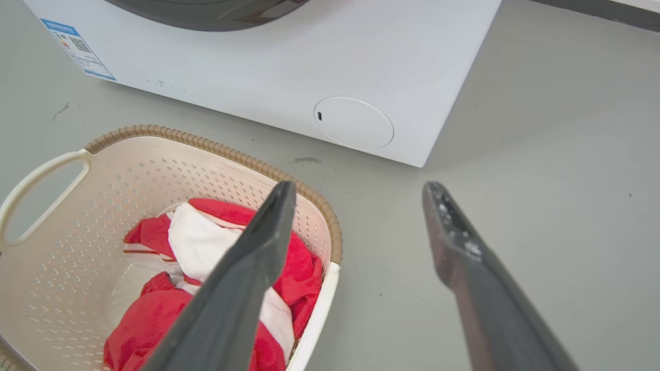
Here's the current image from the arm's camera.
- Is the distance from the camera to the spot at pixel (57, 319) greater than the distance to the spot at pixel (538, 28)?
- no
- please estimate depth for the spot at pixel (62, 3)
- 0.438 m
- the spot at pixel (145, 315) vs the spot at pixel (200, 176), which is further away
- the spot at pixel (200, 176)
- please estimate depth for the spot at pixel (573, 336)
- 0.386 m
